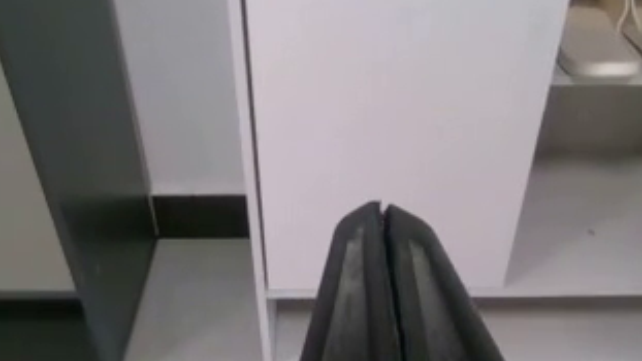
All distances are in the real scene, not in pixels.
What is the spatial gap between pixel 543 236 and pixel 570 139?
0.172m

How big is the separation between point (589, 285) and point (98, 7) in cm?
58.8

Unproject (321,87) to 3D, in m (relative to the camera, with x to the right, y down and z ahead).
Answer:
(-0.001, -0.072, 0.554)

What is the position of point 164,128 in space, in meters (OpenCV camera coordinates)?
(-0.200, -0.063, 0.875)

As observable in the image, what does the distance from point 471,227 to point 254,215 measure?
20.3 cm

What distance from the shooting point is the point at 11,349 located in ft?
2.503

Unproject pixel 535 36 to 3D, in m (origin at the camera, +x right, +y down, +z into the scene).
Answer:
(0.163, -0.109, 0.533)

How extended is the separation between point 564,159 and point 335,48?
0.434m

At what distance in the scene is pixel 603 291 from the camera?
69.3 centimetres

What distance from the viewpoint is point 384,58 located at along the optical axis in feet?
1.775

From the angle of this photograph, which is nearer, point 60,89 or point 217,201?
point 60,89

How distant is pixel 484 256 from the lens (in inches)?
26.01

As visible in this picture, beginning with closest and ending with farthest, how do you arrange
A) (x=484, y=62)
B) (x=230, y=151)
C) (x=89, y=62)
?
(x=484, y=62) → (x=89, y=62) → (x=230, y=151)

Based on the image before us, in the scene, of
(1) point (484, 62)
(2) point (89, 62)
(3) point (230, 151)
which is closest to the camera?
(1) point (484, 62)

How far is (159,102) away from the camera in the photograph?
85.2cm

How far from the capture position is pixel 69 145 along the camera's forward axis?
0.653 metres

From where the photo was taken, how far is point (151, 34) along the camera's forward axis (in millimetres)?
804

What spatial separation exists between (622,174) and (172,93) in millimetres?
555

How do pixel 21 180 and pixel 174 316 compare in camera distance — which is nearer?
pixel 21 180

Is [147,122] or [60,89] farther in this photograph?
[147,122]

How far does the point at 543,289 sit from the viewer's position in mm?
696

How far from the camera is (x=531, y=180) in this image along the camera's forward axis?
0.822 metres
